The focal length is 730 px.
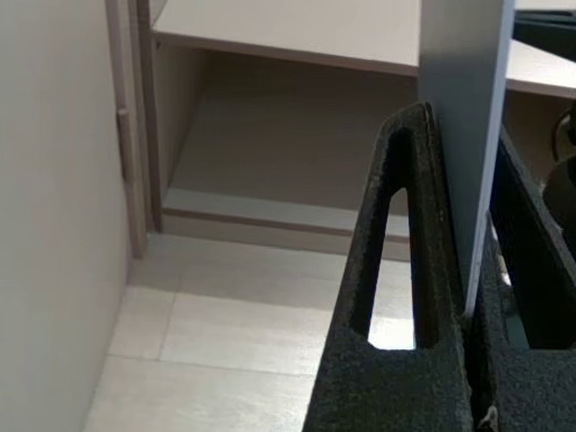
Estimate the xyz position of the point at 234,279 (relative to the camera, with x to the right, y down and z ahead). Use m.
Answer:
(-0.082, 0.100, 1.192)

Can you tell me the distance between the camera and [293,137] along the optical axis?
1364 mm

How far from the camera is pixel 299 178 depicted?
129.1 centimetres

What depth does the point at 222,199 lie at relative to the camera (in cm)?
122.8

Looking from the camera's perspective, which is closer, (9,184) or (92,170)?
(9,184)

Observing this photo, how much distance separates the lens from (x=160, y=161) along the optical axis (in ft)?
3.70

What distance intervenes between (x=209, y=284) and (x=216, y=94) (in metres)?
0.41

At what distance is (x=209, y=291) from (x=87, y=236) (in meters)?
0.28

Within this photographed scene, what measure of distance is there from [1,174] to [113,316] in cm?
48.3

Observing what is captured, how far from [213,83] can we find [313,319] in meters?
0.53

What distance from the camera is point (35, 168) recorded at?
2.396ft

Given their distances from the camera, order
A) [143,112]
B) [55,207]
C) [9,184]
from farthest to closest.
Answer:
[143,112] > [55,207] > [9,184]

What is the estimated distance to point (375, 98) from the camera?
4.899ft

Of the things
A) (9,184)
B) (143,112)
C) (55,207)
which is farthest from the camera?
(143,112)

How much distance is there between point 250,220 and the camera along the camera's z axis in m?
1.22

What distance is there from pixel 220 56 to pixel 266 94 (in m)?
0.14

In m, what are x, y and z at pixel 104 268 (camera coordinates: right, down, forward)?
(-0.244, 0.069, 1.021)

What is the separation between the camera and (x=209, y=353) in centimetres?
110.0

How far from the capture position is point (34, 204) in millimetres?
742

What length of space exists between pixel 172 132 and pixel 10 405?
1.823ft

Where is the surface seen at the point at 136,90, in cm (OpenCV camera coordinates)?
(-20.4, -17.2, 101.2)

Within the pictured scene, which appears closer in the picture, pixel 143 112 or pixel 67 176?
pixel 67 176
